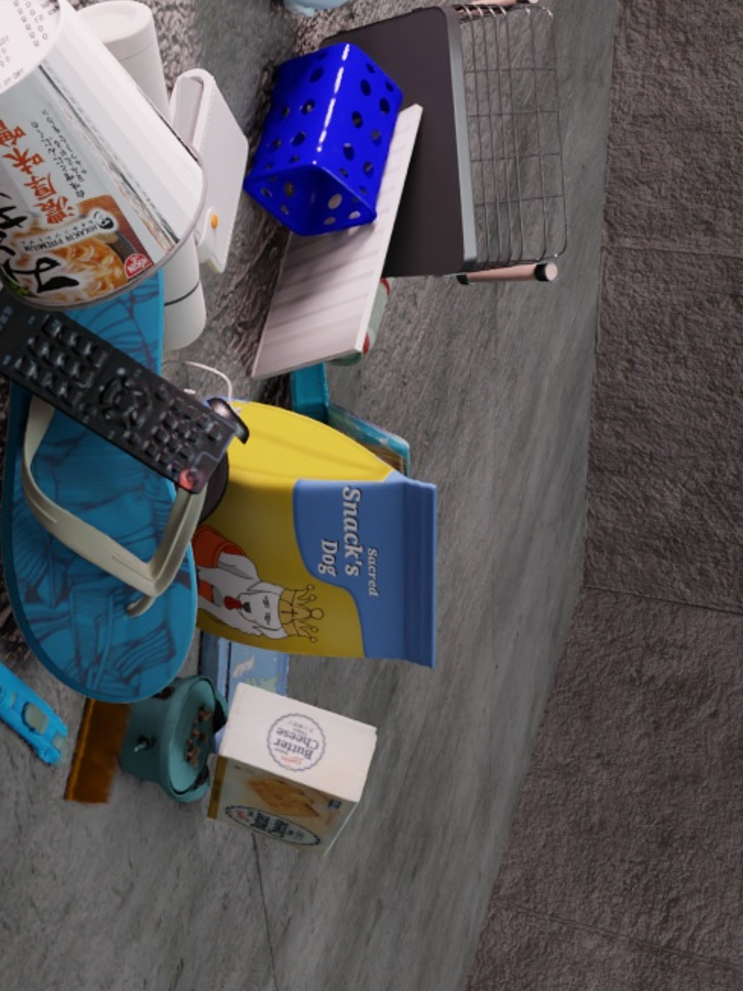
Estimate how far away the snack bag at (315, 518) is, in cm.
99.1
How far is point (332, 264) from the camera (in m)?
1.11
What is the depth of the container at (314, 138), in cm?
108.4
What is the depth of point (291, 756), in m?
1.03
